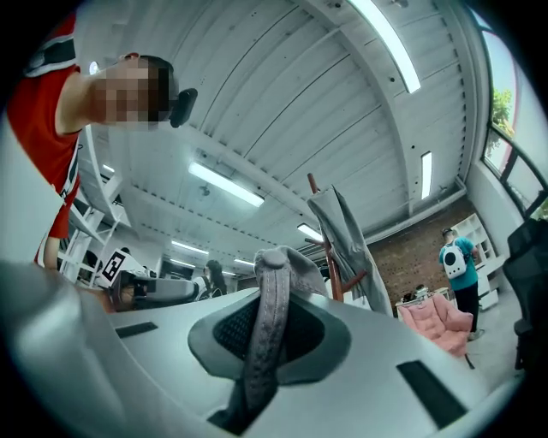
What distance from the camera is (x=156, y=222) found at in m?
3.12

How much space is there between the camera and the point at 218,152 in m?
1.60

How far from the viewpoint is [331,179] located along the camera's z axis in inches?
82.82

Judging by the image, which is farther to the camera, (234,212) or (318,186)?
(234,212)

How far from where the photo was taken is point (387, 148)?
1521mm

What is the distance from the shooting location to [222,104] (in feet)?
3.89

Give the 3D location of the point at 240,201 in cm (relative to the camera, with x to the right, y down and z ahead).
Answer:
(-68.8, -35.0, 254.8)

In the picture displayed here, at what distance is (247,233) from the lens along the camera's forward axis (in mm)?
3544

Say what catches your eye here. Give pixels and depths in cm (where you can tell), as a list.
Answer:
- grey garment (343, 228): 39.6 cm
- cap (266, 329): 7.1 cm
- pink armchair (431, 318)

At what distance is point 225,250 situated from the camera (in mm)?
4465

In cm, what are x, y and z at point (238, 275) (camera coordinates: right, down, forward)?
(-141.1, 225.5, 476.4)

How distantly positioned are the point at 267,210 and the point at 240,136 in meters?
1.56

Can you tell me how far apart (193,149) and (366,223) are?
424.8 cm

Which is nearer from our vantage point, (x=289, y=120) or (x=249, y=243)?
(x=289, y=120)

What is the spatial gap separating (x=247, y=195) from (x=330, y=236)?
1.67 metres

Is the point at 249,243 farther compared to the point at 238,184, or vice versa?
the point at 249,243

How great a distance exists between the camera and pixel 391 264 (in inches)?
105.08

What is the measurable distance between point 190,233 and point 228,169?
2.75 meters
